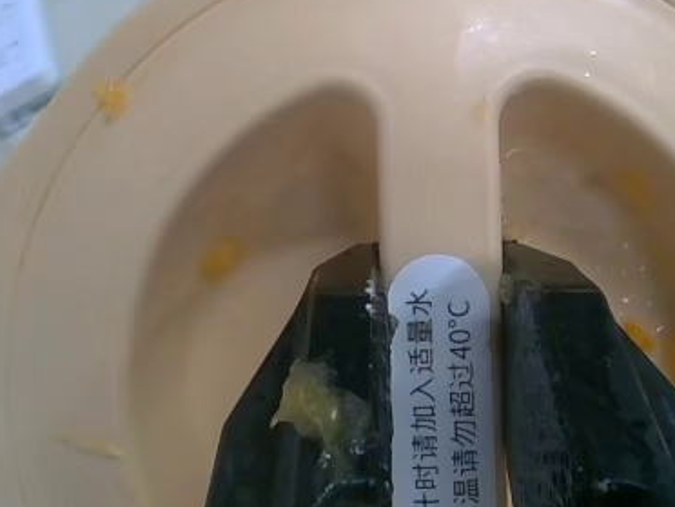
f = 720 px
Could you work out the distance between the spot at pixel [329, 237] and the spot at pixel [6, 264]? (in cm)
5
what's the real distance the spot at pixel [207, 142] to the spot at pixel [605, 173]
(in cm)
6
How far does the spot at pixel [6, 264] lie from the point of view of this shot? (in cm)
10
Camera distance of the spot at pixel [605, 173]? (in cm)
11
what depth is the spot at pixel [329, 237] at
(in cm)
12
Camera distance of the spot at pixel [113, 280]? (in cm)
10
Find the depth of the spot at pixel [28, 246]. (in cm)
10
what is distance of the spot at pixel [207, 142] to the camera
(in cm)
10
